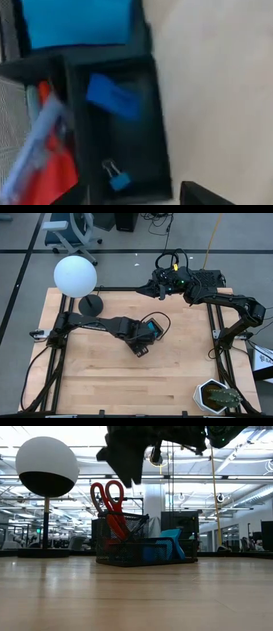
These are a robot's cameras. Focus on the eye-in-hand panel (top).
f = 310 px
width of the small blue eraser at column 112, row 96:
2.1 centimeters
